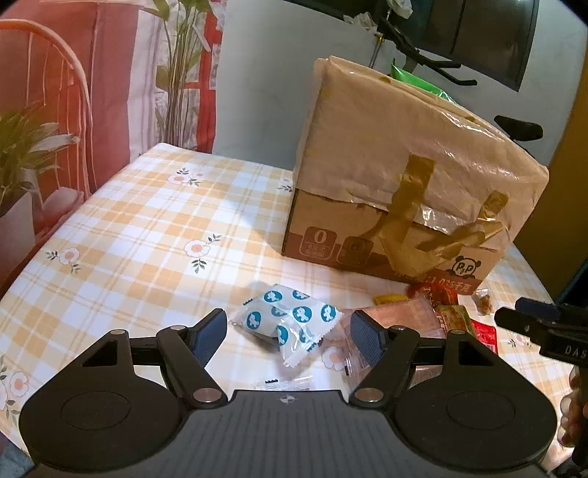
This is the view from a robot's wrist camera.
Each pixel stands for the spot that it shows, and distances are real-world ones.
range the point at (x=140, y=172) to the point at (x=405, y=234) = 17 in
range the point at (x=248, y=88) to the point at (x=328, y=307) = 45 in
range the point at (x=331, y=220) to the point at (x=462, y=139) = 6 in
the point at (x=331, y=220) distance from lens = 11 in
